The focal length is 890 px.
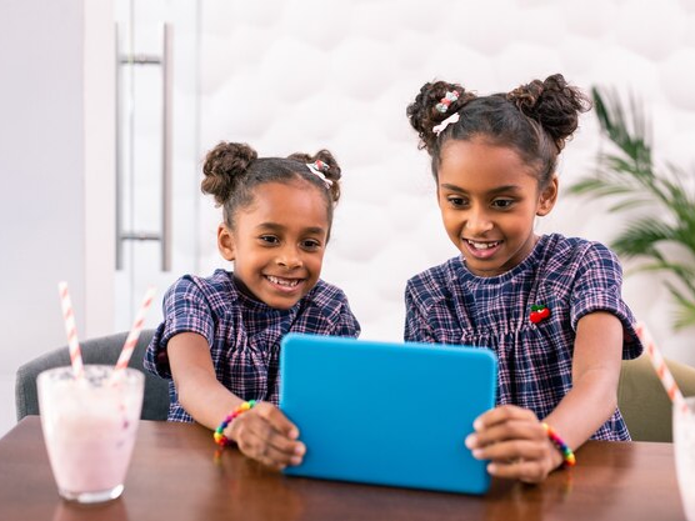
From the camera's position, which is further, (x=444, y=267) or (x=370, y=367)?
(x=444, y=267)

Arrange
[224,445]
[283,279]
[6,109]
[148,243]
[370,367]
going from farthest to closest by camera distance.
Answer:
[148,243] > [6,109] > [283,279] > [224,445] > [370,367]

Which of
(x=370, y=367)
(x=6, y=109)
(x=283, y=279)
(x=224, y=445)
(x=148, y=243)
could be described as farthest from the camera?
(x=148, y=243)

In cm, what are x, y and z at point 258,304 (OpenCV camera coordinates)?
(-17, 8, 167)

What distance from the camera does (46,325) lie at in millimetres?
2552

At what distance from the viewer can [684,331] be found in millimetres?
3427

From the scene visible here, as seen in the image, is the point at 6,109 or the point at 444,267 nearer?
the point at 444,267

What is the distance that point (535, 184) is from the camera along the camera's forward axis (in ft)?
5.23

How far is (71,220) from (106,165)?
0.63ft

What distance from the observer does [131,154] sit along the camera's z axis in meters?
2.82

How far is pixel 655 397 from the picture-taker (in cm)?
166

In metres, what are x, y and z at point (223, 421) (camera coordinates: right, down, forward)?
(-0.15, 0.20, 1.10)

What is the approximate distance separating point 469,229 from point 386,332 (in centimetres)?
204

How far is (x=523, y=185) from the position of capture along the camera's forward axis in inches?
61.2

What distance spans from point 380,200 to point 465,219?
76.6 inches

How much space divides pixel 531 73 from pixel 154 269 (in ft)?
5.25

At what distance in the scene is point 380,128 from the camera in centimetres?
347

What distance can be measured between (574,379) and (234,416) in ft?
1.85

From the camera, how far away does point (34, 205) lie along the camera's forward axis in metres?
2.51

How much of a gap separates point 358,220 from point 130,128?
101 centimetres

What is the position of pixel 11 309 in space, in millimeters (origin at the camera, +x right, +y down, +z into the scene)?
(-958, 139, 2543)

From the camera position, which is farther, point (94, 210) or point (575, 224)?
point (575, 224)

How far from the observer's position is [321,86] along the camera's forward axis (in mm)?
3503
